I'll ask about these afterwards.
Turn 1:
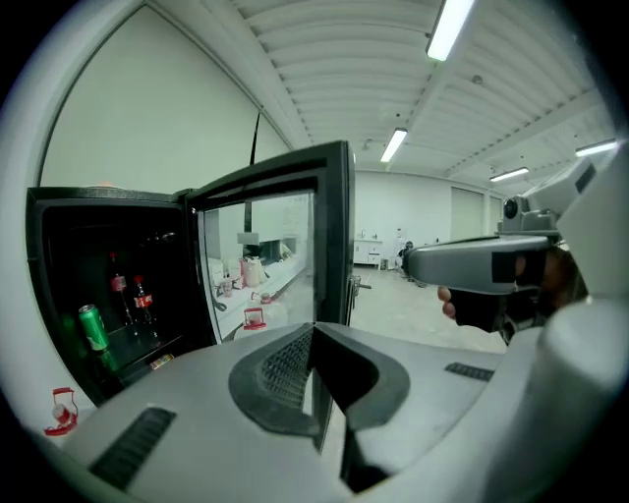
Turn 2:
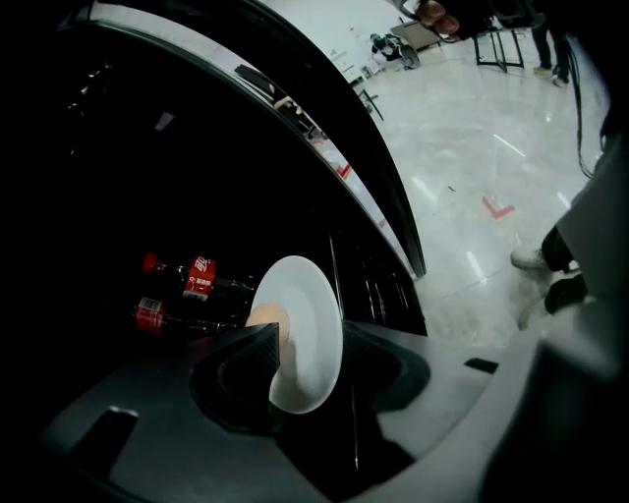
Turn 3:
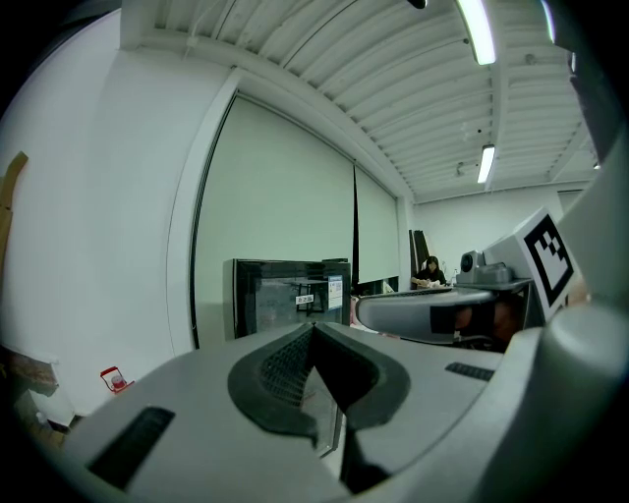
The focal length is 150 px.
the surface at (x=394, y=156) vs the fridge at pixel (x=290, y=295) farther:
surface at (x=394, y=156)
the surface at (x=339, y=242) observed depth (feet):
6
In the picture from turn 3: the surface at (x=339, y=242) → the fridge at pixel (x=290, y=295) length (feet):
5
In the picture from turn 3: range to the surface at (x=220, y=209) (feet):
3
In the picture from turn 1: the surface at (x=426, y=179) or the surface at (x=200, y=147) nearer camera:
surface at (x=200, y=147)
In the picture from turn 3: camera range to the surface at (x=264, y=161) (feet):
4
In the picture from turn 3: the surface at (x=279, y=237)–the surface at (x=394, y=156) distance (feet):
9
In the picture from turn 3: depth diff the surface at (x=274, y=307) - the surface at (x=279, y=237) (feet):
-3
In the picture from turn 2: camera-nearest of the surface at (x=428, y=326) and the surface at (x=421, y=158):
surface at (x=428, y=326)
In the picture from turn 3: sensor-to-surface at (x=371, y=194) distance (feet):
8
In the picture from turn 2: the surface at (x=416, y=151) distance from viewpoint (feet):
3
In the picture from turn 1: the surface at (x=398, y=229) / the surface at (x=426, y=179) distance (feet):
6
